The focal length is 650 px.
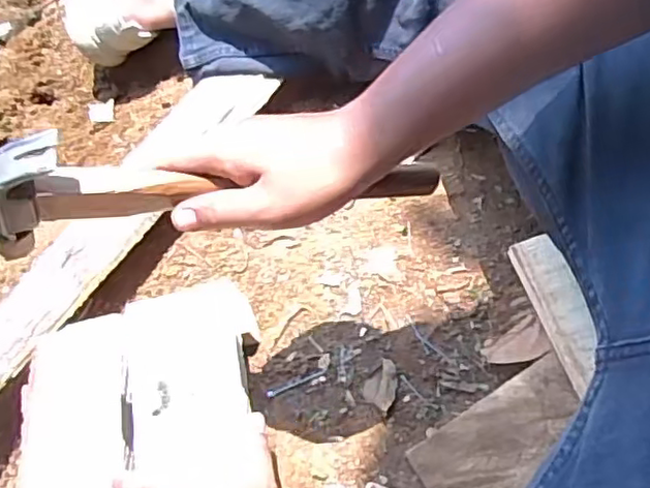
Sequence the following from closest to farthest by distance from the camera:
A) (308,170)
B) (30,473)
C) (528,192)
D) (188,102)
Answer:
(308,170), (528,192), (30,473), (188,102)

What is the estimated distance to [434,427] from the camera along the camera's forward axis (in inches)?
20.70

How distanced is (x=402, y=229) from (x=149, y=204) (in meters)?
0.28

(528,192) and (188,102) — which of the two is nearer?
(528,192)

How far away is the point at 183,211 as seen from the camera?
389mm

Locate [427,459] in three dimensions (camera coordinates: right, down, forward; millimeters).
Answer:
(79, 168, 511)

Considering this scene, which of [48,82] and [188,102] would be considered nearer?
[188,102]

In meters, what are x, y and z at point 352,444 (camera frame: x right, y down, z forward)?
(0.022, 0.162, 0.531)

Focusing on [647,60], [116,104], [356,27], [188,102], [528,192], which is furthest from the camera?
[116,104]

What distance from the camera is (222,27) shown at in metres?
0.65

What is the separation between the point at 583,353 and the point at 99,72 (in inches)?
24.38

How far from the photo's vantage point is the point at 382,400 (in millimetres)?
532

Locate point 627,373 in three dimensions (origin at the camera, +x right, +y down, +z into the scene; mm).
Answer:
(165, 71, 360)

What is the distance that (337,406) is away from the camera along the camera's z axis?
1.789 ft

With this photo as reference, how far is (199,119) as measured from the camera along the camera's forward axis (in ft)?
2.18

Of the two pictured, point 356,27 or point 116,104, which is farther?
point 116,104

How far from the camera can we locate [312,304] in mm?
581

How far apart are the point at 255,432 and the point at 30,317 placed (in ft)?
0.81

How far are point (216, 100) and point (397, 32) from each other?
0.676 feet

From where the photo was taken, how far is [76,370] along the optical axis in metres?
0.55

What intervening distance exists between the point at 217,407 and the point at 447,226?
0.26m

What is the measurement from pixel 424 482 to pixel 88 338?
302 mm

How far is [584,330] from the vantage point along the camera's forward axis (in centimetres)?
49.4
